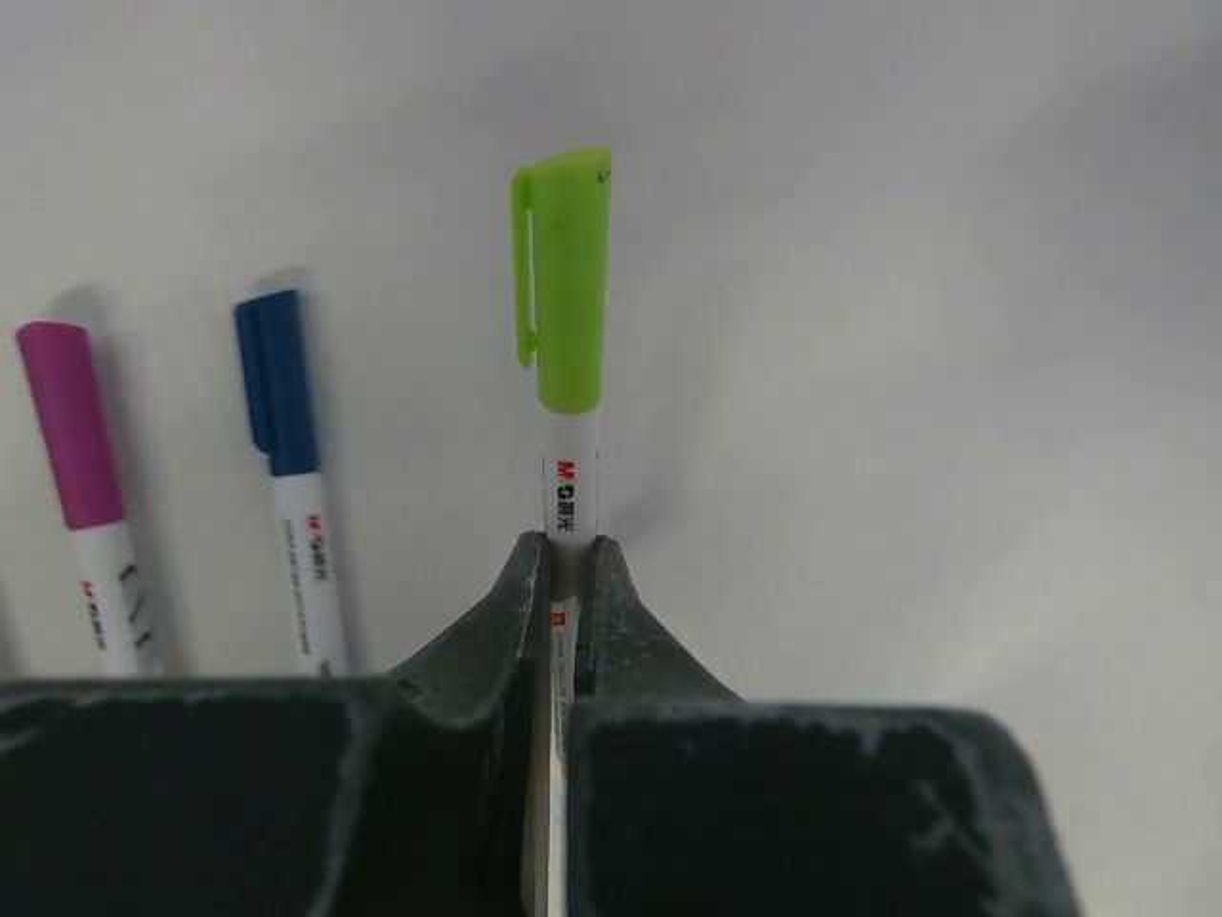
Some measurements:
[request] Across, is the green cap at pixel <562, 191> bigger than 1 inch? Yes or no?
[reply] no
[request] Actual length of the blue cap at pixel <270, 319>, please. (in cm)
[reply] 3.9 centimetres
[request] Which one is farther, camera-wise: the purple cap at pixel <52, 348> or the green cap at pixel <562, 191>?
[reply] the purple cap
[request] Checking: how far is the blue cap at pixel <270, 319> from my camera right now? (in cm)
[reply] 16.2 centimetres
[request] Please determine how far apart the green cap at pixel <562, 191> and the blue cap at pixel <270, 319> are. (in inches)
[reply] 3.4 inches
